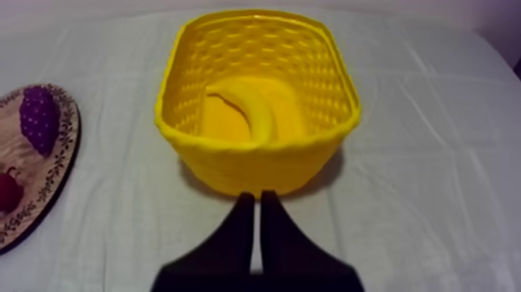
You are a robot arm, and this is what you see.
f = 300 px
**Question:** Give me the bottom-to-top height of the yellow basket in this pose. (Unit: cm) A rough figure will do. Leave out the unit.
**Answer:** 11

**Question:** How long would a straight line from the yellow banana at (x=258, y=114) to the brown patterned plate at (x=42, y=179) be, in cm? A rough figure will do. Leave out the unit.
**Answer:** 29

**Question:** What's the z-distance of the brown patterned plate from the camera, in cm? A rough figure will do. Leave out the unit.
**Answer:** 30

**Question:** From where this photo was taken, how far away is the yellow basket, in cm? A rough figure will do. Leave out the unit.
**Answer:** 39

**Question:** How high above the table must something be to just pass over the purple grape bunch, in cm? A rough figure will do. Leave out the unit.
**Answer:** 6

